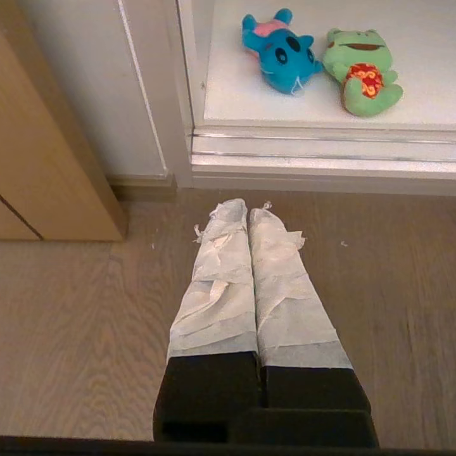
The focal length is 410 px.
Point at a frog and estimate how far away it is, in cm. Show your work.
Pixel: (357, 59)
Opposite edges: (342, 30), (383, 110)
Apparent size = √((383 - 342)² + (110 - 30)²) = 90 px
Actual size ≈ 17.7 cm
Depth = focal length × actual size / apparent size = 410 × 17.7 / 90 = 80.6 cm
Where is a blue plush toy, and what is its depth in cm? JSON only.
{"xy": [289, 64], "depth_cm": 76.9}
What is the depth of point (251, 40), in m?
0.814
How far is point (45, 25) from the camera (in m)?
0.491
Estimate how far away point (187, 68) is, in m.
0.700
